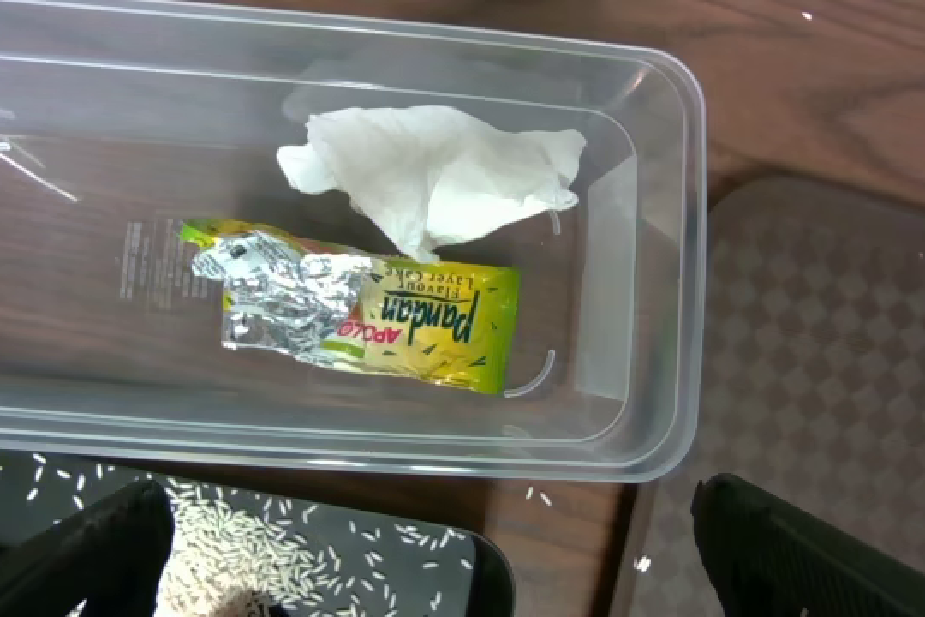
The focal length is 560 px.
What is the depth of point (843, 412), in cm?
26.3
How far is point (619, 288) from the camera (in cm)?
20.6
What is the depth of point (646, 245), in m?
0.184
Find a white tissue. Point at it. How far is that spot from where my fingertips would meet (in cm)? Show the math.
Where the fingertips would meet: at (429, 507), depth ≈ 9.5 cm
White tissue: at (442, 177), depth ≈ 20.7 cm
Forward = object depth - fingertip depth = 20.7 - 9.5 = 11.2 cm
Right of the fingertips ≈ 0.4 cm
Down from the fingertips ≈ -8.3 cm
Straight-line distance = sqrt(forward^2 + right^2 + down^2) = sqrt(11.2^2 + 0.4^2 + (-8.3)^2) = 13.9 cm
